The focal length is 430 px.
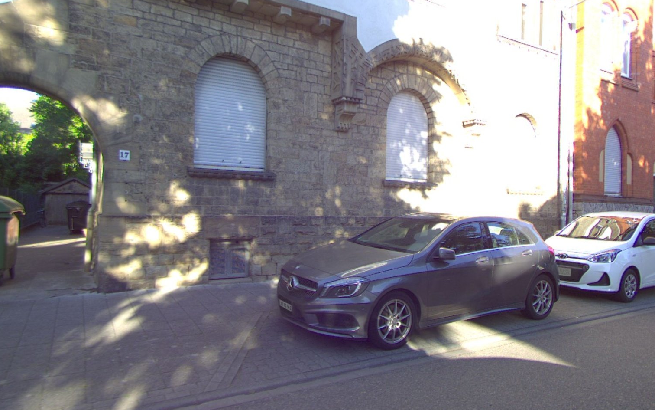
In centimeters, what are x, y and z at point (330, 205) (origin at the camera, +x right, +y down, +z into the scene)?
(5, 2, 869)

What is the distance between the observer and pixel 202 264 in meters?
7.33

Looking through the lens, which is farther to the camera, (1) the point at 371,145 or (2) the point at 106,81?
(1) the point at 371,145

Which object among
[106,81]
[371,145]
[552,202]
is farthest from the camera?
[552,202]

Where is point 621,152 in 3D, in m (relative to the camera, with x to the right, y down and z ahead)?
(9.79, -1.66, 14.25)

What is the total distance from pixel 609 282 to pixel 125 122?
836 centimetres

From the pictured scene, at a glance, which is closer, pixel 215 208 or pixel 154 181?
pixel 154 181

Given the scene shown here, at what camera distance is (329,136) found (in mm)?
8658

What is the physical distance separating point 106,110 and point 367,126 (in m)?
5.01

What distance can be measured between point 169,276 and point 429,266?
4.35 meters

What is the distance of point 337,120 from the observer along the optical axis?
867 centimetres

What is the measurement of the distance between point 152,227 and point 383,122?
210 inches

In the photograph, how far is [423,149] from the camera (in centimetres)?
1024

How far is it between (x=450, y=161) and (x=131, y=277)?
744 centimetres

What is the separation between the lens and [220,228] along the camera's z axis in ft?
24.5

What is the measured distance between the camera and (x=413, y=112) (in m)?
10.1

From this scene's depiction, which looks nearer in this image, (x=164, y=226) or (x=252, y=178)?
(x=164, y=226)

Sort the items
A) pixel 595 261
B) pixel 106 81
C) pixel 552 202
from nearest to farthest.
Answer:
pixel 106 81 < pixel 595 261 < pixel 552 202

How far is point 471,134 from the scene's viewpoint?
34.8 ft

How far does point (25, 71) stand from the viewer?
6.06 meters

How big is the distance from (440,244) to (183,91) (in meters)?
4.92

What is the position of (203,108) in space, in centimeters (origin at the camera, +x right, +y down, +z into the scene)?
(-221, -165, 758)

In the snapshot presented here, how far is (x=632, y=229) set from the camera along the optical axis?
25.6ft
